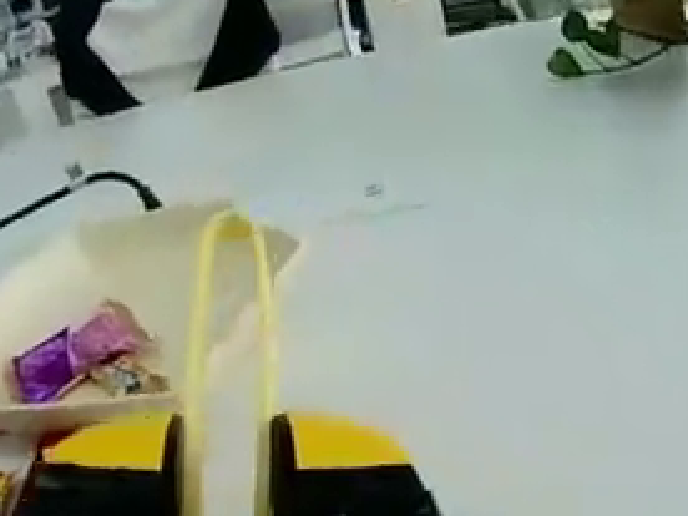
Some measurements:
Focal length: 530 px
depth order pixel x=128, y=295 vs the purple packet at x=76, y=345 - farther ... pixel x=128, y=295
more distant of pixel x=549, y=459 / pixel x=128, y=71 ... pixel x=128, y=71
distance from pixel x=128, y=295 to the purple packet at x=76, y=345 (millimetres) ... 77
sensor-to-pixel x=210, y=51 distance (millimetres) ... 949
estimated 3D distance, pixel x=549, y=459 to pixel x=135, y=155 (millimetres) ... 601
pixel x=135, y=155 camera distance (millimetres) ... 624
